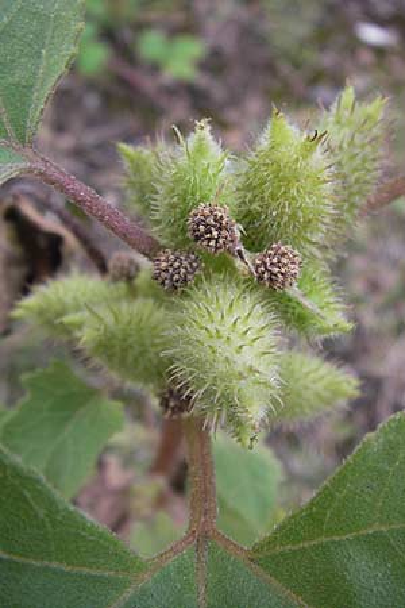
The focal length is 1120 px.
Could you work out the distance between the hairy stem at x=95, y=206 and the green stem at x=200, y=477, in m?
Somewhere around 0.038m.
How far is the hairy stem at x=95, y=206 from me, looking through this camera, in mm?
Maybe 137mm.
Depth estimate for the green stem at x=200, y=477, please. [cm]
Maybe 14.6cm.
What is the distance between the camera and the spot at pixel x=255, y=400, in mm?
Looks like 129mm.
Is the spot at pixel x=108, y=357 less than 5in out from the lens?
no
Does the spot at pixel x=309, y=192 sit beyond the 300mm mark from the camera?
no
